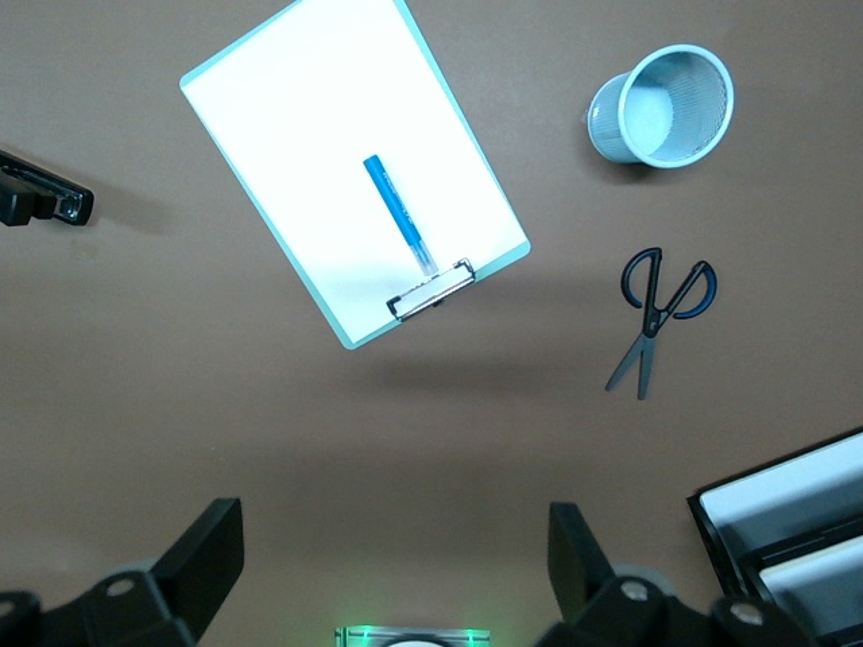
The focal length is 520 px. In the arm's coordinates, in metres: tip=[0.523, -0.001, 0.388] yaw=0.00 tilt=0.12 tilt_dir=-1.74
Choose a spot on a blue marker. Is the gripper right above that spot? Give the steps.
Blue marker: at (372, 165)
Going straight down, the gripper lands at: (427, 297)
Gap right in the picture ≈ -0.050 m
Gap up in the picture ≈ 0.131 m
Picture right, in the arm's axes = (cos(yaw), sin(yaw)) = (cos(0.00), sin(0.00)) = (1.000, 0.000)
Picture up, in the arm's axes = (-sin(yaw), cos(yaw)) = (0.000, 1.000)
Move = gap right * picture right + gap up * picture up = -0.050 * (1.000, 0.000) + 0.131 * (0.000, 1.000) = (-0.050, 0.131) m
Target = tip + move = (0.523, -0.001) + (-0.050, 0.131) = (0.473, 0.130) m
Distance to move = sqrt((-0.050)^2 + 0.131^2) = 0.140 m
Lined up (within 0.02 m)? 0.140 >= 0.02, so no
